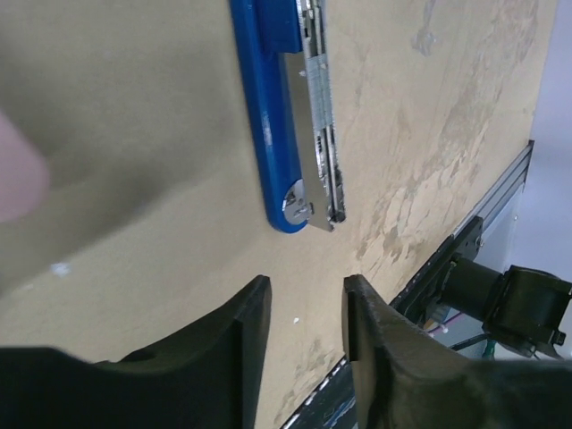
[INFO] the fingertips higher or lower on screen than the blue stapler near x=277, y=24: Lower.
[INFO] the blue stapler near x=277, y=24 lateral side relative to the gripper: Left.
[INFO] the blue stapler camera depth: 6.2 inches.
